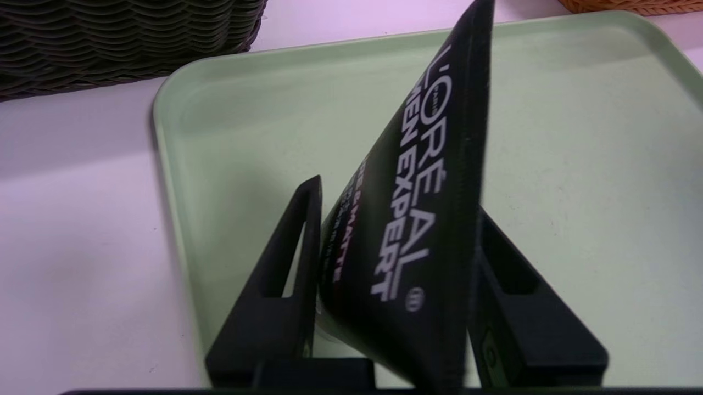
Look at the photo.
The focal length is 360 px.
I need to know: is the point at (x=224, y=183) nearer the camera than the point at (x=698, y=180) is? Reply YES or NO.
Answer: YES
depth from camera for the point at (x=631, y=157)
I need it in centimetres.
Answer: 23.3 cm
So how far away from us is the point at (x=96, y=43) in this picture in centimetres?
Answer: 16.1 cm
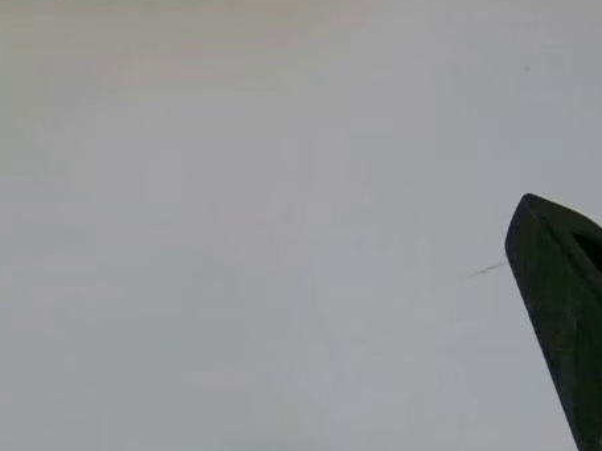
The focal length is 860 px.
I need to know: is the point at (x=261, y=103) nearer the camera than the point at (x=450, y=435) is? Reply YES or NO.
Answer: NO
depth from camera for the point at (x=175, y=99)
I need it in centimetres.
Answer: 35.1 cm
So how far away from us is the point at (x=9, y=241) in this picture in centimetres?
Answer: 27.5 cm
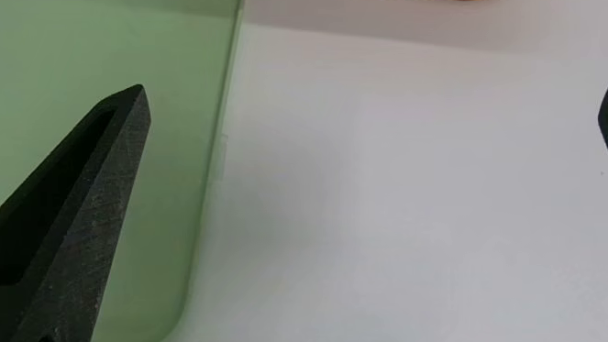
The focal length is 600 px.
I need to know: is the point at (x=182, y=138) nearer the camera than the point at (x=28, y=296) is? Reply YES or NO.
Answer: NO
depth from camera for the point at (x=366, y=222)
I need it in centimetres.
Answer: 36.9 cm
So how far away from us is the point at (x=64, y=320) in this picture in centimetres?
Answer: 8.3 cm
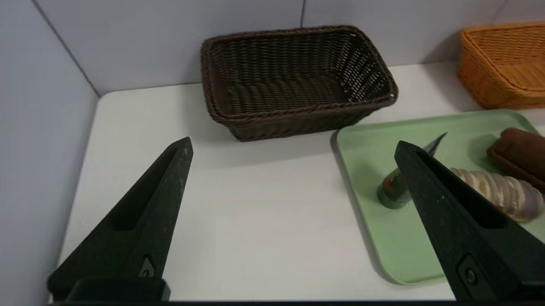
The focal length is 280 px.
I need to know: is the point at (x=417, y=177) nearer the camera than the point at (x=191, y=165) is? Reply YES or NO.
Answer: YES
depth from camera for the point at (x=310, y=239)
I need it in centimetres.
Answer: 39.1 cm
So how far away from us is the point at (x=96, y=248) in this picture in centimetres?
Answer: 6.8 cm
